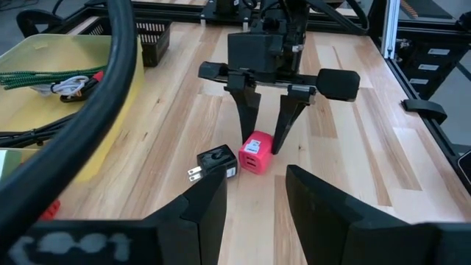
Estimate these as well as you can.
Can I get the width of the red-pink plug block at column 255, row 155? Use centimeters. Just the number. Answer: 3.7
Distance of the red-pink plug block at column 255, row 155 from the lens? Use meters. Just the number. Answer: 0.274
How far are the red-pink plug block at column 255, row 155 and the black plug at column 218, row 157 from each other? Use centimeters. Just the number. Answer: 4.3
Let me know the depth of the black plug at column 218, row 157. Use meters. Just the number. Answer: 0.271
